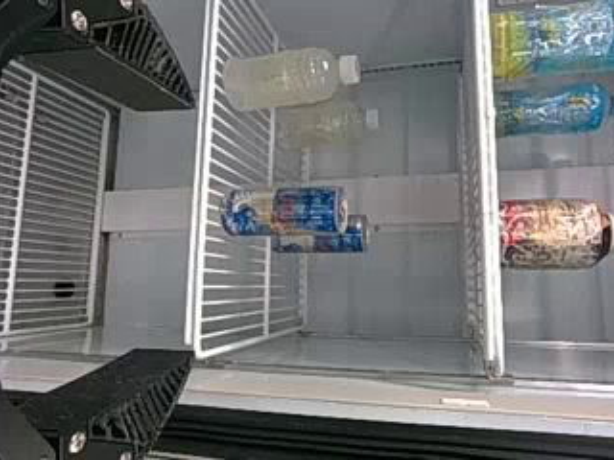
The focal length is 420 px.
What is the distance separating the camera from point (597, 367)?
41.1cm

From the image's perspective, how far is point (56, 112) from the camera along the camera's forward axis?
0.836 meters

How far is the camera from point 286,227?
1.491 feet

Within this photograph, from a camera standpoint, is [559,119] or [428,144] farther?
[428,144]

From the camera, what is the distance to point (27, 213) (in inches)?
31.28

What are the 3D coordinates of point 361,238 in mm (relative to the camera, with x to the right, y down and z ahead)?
(75, 12, 558)

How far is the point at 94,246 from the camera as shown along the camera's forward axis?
2.892 ft

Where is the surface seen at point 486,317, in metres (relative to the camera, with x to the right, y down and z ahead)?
(0.147, 0.072, 0.329)

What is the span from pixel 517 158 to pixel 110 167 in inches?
31.70

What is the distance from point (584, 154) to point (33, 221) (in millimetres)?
960

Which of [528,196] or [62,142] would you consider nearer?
[528,196]

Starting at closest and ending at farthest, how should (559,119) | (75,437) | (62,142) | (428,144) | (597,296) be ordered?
(75,437) → (559,119) → (597,296) → (428,144) → (62,142)

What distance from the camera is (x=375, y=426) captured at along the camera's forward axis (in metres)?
0.291

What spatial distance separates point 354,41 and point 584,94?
0.344 m

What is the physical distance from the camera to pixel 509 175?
2.140 ft

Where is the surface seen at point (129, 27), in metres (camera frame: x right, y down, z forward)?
(-0.059, -0.068, 0.146)

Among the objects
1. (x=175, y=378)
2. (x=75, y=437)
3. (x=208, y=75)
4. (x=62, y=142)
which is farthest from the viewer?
(x=62, y=142)

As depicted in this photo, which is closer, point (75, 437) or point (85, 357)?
point (75, 437)

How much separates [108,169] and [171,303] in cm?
32.5

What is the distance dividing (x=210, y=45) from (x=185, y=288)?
19.49 inches

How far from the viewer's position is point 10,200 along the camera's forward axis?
75.5 centimetres

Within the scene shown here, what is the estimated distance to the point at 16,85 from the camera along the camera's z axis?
770 millimetres

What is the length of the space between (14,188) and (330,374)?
0.672 metres
